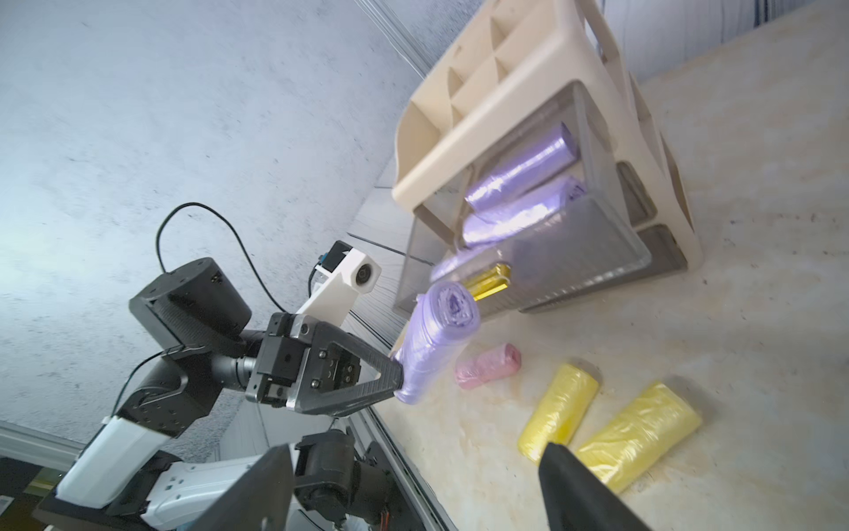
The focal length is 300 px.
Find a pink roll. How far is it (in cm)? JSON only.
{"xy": [489, 365], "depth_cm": 39.4}
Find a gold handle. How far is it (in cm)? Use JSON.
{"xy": [486, 281], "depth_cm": 21.3}
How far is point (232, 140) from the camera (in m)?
0.589
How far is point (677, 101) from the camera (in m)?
0.413
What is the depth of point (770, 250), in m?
0.253
